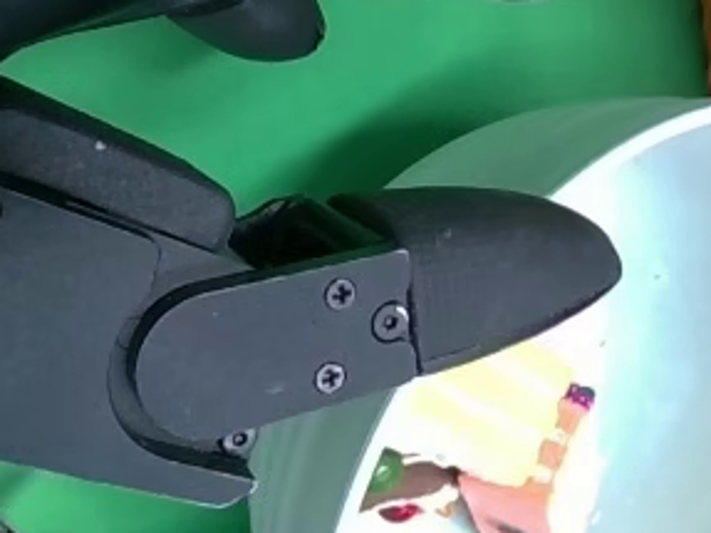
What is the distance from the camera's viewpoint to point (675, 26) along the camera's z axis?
0.323m

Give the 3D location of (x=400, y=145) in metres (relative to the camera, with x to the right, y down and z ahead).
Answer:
(0.013, -0.035, 0.279)

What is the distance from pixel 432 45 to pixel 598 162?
0.114 meters

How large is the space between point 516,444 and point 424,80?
10.5 centimetres

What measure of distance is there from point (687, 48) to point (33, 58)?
0.222 meters

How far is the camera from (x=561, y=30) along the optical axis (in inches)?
11.69

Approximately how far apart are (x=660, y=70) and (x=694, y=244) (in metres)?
0.064

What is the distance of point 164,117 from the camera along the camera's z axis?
0.237 m

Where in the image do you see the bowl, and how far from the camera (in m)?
[687,340], 0.329 m

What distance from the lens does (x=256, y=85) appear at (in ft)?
0.814

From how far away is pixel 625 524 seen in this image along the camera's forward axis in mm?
334

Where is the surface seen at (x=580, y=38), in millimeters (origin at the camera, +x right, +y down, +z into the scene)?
(72, -73, 303)

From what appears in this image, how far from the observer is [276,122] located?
0.837ft

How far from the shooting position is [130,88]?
0.757 ft

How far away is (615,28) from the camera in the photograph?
30.9 centimetres
